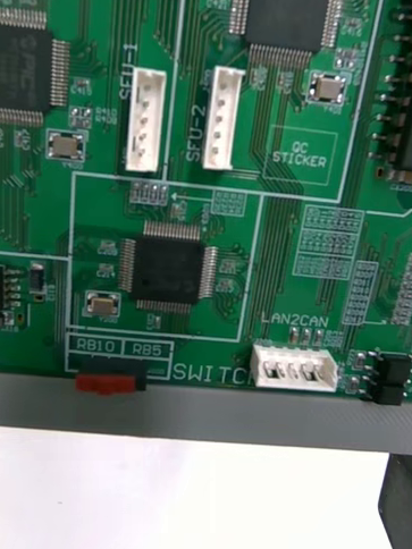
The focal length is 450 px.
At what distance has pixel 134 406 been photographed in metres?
0.07

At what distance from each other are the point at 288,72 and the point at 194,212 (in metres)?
0.02

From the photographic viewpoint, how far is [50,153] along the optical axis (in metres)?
0.06

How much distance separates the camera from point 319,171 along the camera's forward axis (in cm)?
6.1

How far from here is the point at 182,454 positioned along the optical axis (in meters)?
0.25

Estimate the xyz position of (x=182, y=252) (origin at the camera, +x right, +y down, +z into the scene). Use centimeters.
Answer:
(-0.3, -0.3, 6.4)

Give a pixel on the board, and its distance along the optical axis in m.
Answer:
(199,162), 0.060 m

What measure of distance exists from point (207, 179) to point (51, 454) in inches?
9.25

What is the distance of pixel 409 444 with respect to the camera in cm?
8.1

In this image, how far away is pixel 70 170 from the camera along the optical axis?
0.193 ft

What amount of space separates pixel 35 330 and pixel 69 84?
36mm

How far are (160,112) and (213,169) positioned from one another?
0.034ft

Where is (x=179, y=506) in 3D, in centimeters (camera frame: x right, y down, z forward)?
(-1.5, 13.3, 26.4)

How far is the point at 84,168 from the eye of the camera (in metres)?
0.06

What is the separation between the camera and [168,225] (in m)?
0.06
